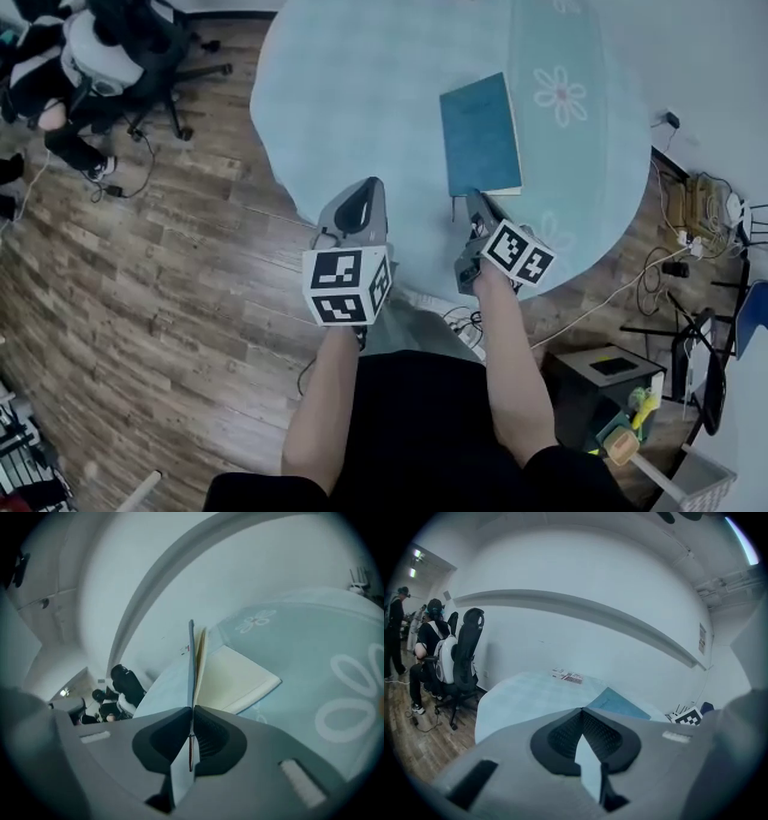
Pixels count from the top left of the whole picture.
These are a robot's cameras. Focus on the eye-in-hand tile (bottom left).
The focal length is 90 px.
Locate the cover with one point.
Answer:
(191,663)

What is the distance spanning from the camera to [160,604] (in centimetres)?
78.5

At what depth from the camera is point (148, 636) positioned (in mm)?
1040

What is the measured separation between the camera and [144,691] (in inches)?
49.20

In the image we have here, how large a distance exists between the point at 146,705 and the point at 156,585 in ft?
3.326

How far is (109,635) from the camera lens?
39.53 inches

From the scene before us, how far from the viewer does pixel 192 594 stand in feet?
2.198

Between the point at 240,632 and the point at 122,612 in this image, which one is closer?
the point at 240,632

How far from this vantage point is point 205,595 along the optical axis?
648mm

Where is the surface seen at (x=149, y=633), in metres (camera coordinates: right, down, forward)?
(-0.508, -0.394, 1.004)

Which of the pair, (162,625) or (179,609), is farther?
(162,625)

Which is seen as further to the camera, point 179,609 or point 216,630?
point 179,609

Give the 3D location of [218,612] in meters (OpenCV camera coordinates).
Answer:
(0.234, -0.460, 0.701)

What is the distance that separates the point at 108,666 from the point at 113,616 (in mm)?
1244

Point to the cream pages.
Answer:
(235,675)

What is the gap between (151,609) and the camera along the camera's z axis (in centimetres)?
83.3

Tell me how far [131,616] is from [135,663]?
31.12 inches

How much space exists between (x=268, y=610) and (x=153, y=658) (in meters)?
1.285

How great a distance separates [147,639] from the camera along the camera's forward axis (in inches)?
42.08
